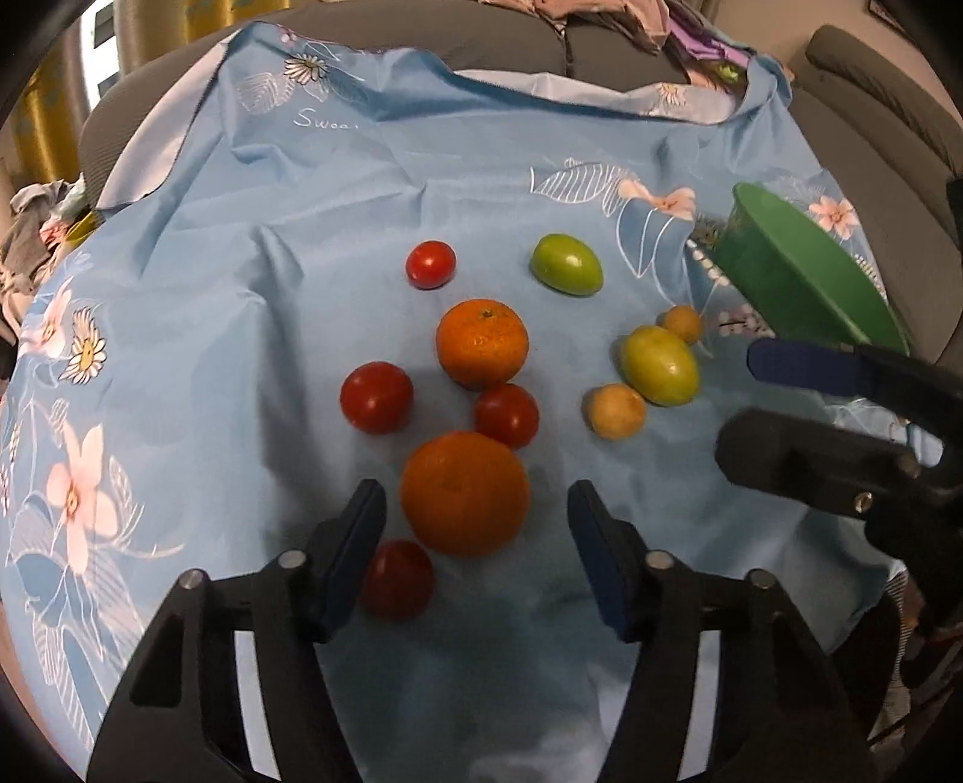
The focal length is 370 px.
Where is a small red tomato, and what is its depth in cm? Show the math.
Position in the image: (376, 393)
Endpoints: (339, 398), (413, 398)
Apparent size = 413 - 339 = 74 px
Real size: about 3.1 cm
Distance = focal length * real size / apparent size = 370 * 3.1 / 74 = 15.5 cm
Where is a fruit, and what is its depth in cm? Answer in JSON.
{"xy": [463, 485], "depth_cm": 11.4}
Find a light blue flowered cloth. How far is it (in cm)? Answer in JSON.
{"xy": [175, 430], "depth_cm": 13.9}
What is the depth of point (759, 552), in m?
0.119
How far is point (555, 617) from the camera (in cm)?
12.1
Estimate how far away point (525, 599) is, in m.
0.126
